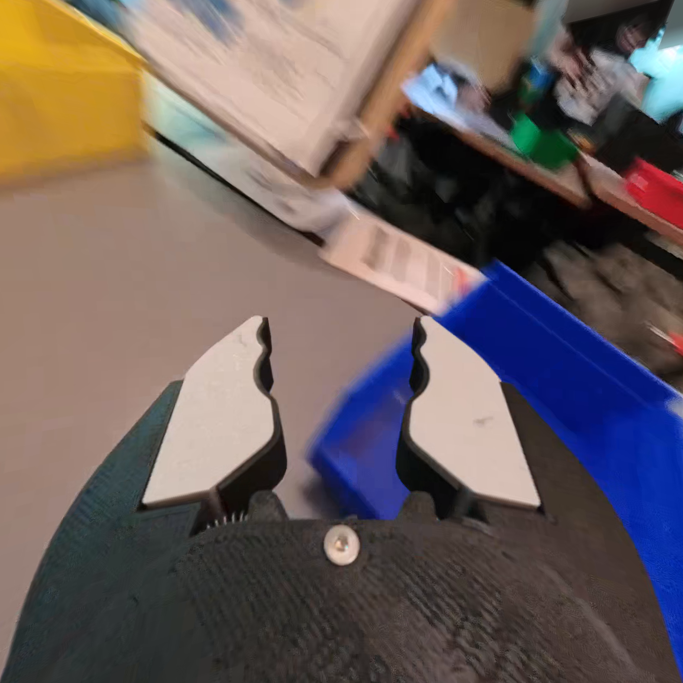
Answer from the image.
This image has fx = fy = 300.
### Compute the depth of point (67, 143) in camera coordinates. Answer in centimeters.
33.1

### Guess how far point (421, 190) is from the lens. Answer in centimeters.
193.2

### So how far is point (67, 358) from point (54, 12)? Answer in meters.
0.458

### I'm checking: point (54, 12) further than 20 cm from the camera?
yes

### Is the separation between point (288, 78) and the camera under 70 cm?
yes

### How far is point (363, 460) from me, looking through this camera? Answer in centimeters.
25.1

